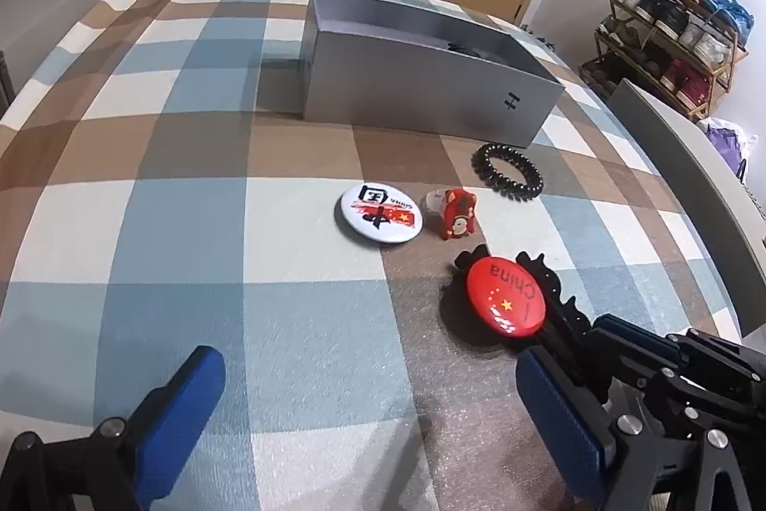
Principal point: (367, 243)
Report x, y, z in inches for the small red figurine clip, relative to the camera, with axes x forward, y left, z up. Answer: (7.2, -1.8, 0.7)
